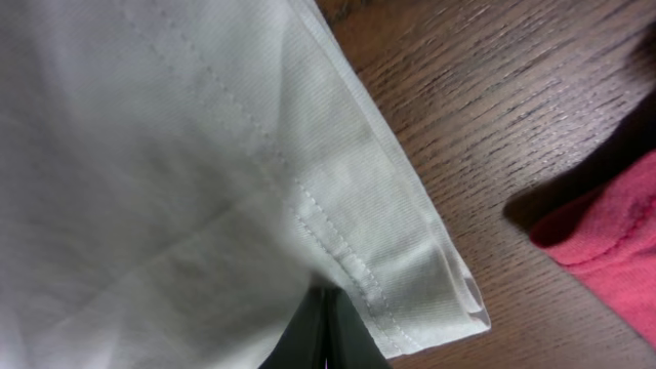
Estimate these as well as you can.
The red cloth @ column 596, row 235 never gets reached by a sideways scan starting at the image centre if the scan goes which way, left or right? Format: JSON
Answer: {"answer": "left"}
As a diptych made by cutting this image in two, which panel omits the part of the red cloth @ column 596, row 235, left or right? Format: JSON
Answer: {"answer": "left"}
